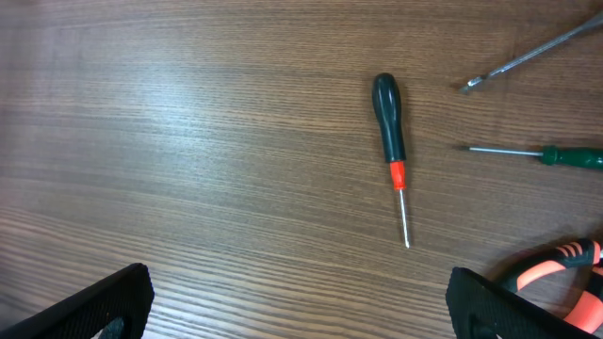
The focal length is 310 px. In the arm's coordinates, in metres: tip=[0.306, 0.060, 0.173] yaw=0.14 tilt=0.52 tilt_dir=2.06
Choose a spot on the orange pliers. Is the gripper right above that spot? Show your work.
Orange pliers: pixel (578, 253)
Spot straight below the gripper: (338, 218)
Offset right in the picture ≈ 0.177 m
Offset up in the picture ≈ -0.019 m
Picture right, in the arm's axes = (cos(yaw), sin(yaw)) = (cos(0.14), sin(0.14)) = (0.990, 0.140)
Picture up, in the arm's axes = (-sin(yaw), cos(yaw)) = (-0.140, 0.990)
Move = offset right · picture right + offset up · picture up = 0.177 · (0.990, 0.140) + (-0.019) · (-0.140, 0.990) = (0.178, 0.006) m
Target = tip + move = (0.306, 0.060) + (0.178, 0.006) = (0.484, 0.066) m
Distance to move = √(0.178² + 0.006²) = 0.178 m
Lined up (within 0.02 m)? 0.178 ≥ 0.02, so no
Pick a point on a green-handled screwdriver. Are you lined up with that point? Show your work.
Green-handled screwdriver: pixel (580, 156)
Spot straight below the gripper: (338, 218)
Offset right in the picture ≈ 0.181 m
Offset up in the picture ≈ 0.052 m
Picture right, in the arm's axes = (cos(yaw), sin(yaw)) = (cos(0.14), sin(0.14)) = (0.990, 0.140)
Picture up, in the arm's axes = (-sin(yaw), cos(yaw)) = (-0.140, 0.990)
Move = offset right · picture right + offset up · picture up = 0.181 · (0.990, 0.140) + 0.052 · (-0.140, 0.990) = (0.172, 0.077) m
Target = tip + move = (0.306, 0.060) + (0.172, 0.077) = (0.478, 0.137) m
Distance to move = √(0.172² + 0.077²) = 0.188 m
Lined up (within 0.02 m)? 0.188 ≥ 0.02, so no
